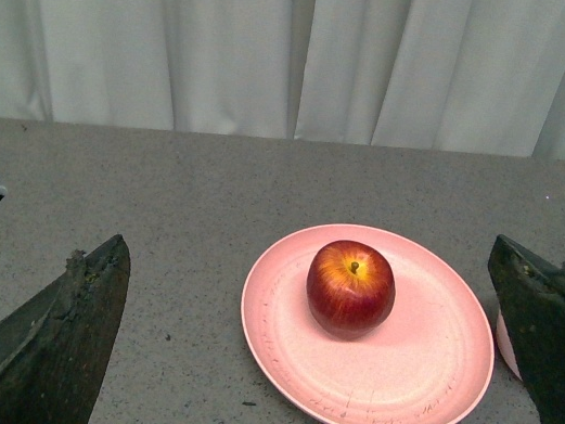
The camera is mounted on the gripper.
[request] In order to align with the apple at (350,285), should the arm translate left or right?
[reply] right
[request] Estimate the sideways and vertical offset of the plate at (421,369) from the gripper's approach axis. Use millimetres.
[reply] right 126mm, then down 270mm
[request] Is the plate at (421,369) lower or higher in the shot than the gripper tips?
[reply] lower
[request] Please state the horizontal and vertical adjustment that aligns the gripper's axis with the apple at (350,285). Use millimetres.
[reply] right 62mm, then down 198mm
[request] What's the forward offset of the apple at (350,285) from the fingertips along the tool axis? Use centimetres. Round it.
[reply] 19cm
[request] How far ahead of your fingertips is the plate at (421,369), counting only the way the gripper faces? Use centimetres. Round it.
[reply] 16cm
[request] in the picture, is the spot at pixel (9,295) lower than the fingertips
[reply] yes
